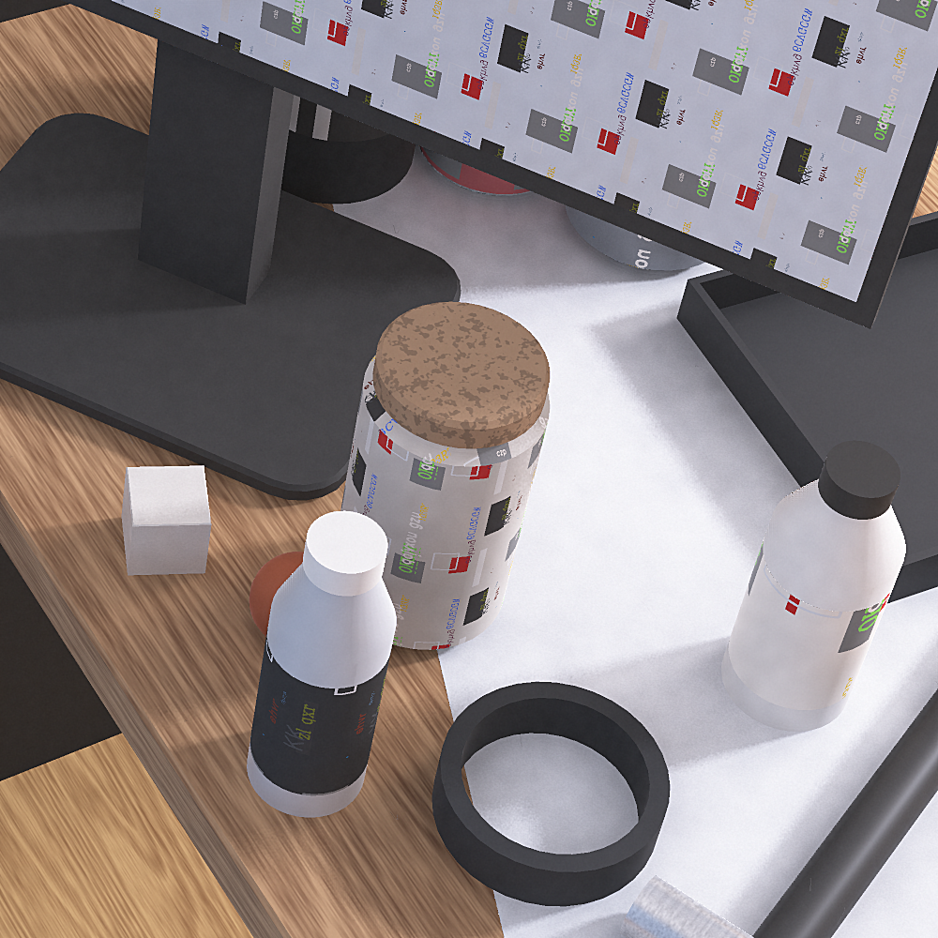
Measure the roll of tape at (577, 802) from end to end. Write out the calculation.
Physical size ≈ 9.1 cm
Edge pixels: (440, 757), (659, 830)
Size in the image = √((659 - 440)² + (830 - 757)²) = 231 px
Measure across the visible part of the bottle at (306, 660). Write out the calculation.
Physical size ≈ 4.7 cm
Edge pixels: (264, 652), (385, 675)
Size in the image = √((385 - 264)² + (675 - 652)²) = 123 px
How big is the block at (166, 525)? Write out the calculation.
Physical size ≈ 4.5 cm
Edge pixels: (165, 466), (167, 573)
Size in the image = √((167 - 165)² + (573 - 466)²) = 107 px
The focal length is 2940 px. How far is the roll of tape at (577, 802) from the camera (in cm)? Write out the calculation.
Depth = focal length × physical size / size in the image = 2940 × 9.1 / 231 = 115.8 cm
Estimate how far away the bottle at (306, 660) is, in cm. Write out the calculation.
Depth = focal length × physical size / size in the image = 2940 × 4.7 / 123 = 112.3 cm
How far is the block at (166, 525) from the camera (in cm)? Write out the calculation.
Depth = focal length × physical size / size in the image = 2940 × 4.5 / 107 = 123.6 cm
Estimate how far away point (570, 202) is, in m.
1.202
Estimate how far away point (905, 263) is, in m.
1.432
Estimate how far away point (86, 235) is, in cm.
135.0
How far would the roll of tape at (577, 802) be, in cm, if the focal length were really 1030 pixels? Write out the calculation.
Depth = focal length × physical size / size in the image = 1030 × 9.1 / 231 = 40.6 cm
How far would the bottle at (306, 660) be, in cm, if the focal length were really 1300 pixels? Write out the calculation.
Depth = focal length × physical size / size in the image = 1300 × 4.7 / 123 = 49.7 cm
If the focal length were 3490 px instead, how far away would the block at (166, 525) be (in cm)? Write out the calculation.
Depth = focal length × physical size / size in the image = 3490 × 4.5 / 107 = 146.8 cm
